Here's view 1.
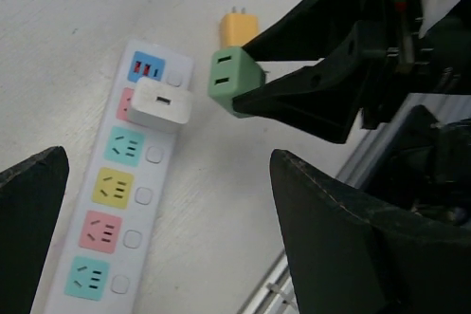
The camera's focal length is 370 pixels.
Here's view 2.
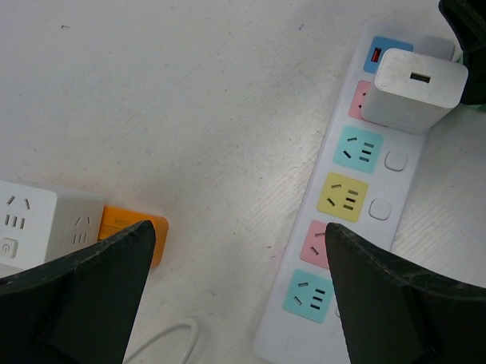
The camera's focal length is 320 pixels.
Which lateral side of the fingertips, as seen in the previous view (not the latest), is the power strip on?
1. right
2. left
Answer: 2
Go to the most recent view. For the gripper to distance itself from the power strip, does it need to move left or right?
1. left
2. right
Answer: 1
